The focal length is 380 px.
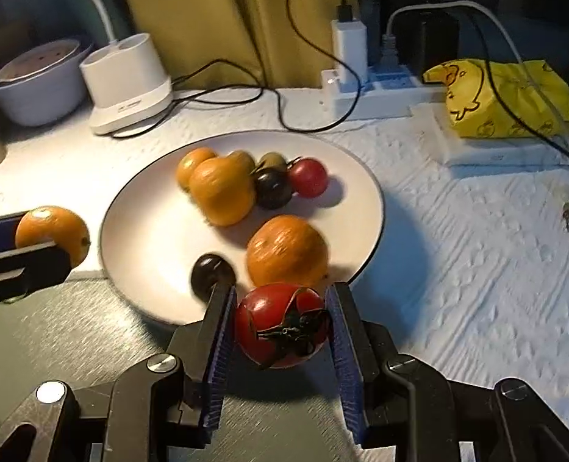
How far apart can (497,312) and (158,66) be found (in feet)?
1.358

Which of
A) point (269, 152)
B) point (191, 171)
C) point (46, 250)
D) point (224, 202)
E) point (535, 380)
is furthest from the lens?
point (269, 152)

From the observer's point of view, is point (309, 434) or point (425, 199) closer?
point (309, 434)

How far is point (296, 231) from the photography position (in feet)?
0.606

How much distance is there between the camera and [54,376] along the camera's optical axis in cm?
17.9

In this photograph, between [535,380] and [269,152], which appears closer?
[535,380]

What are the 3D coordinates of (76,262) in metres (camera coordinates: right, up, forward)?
(-0.093, -0.016, 0.151)

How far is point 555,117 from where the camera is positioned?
0.231 meters

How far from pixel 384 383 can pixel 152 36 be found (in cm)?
44.2

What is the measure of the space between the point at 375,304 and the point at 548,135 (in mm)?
200

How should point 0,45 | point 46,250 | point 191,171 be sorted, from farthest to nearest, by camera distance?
point 0,45, point 191,171, point 46,250

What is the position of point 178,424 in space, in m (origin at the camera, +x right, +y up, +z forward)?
(-0.022, -0.041, 0.069)

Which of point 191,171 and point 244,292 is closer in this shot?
point 244,292

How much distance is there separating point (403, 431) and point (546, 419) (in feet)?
0.101

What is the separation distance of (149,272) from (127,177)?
0.129m

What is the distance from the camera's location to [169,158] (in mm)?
276

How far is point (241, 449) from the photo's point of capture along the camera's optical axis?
0.153 meters

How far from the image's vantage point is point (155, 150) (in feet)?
1.113

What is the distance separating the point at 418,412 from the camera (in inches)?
2.54

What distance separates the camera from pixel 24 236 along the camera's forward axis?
140mm

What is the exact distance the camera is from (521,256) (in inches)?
8.22

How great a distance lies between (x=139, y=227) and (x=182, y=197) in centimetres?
4.2

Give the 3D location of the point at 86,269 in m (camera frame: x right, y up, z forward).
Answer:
(-0.138, -0.030, 0.237)
